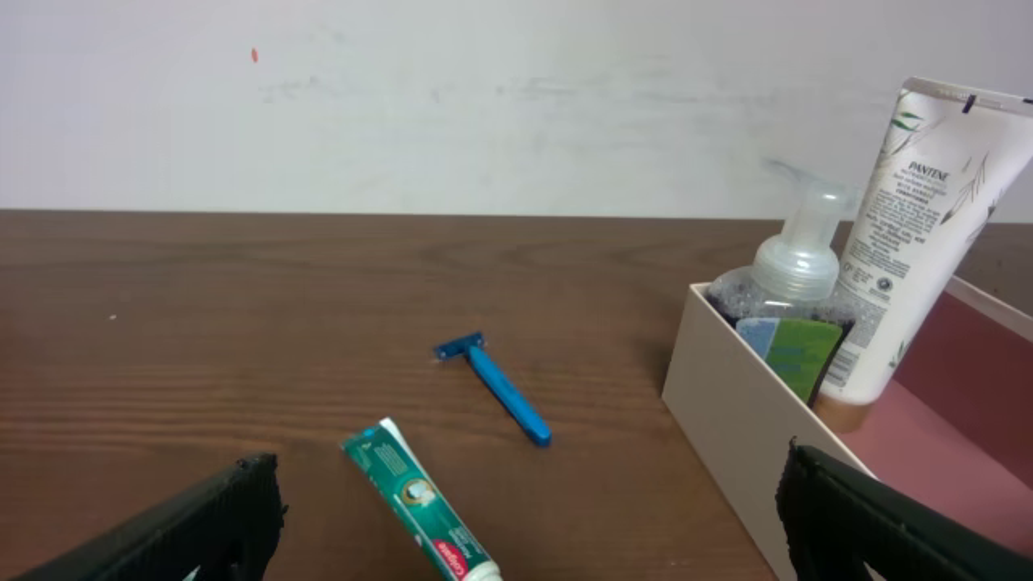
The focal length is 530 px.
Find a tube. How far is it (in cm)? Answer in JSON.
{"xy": [956, 152], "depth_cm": 25.6}
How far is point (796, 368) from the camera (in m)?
0.302
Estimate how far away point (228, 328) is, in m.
0.412
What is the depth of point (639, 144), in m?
0.590
